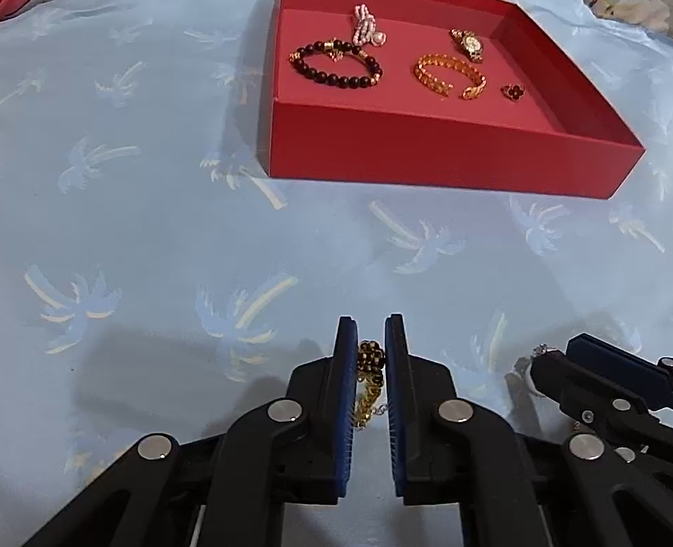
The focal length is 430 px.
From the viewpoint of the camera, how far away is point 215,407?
5.90 inches

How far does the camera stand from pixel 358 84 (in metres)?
0.28

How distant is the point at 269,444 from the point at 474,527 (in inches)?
1.54

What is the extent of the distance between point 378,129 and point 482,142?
0.192 feet

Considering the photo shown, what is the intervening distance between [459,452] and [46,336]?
0.536ft

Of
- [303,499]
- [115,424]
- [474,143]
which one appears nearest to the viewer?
[303,499]

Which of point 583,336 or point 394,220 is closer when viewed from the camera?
point 583,336

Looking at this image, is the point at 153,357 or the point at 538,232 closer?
the point at 153,357

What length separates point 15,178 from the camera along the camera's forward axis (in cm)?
18.9

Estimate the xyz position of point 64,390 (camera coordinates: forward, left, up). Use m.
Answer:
(0.139, 0.107, -0.049)

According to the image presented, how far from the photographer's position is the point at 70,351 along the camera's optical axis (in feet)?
0.49

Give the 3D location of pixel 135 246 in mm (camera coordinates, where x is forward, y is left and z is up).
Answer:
(182, 93, 10)

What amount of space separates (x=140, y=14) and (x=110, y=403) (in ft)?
1.10

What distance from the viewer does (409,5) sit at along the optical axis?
0.35m

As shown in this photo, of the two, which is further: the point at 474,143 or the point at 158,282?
the point at 474,143

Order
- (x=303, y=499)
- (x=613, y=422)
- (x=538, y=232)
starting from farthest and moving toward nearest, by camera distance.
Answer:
1. (x=538, y=232)
2. (x=613, y=422)
3. (x=303, y=499)

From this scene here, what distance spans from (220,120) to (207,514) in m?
0.23

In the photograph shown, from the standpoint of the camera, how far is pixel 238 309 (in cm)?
17.5

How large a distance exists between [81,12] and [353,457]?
1.380 ft

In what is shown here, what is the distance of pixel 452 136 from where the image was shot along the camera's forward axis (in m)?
0.20

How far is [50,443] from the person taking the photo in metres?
0.13

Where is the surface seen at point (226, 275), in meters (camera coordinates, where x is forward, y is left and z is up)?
(0.183, 0.048, -0.002)

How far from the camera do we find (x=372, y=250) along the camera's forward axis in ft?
0.67
